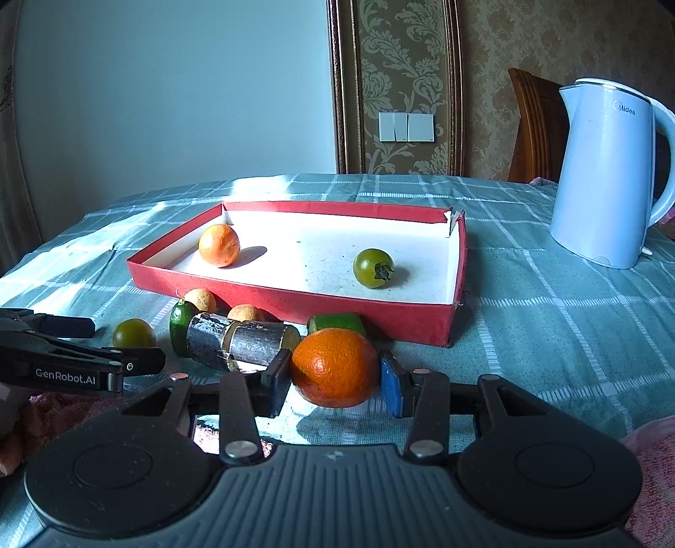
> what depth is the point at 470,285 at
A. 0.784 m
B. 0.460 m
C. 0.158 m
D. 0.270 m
D
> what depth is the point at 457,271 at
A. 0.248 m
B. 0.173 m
A
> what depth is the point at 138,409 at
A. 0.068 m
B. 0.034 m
A
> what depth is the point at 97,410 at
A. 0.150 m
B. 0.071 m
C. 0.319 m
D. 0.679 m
A
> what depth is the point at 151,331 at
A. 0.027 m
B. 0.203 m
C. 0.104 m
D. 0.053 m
B
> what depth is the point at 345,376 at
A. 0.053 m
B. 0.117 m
B
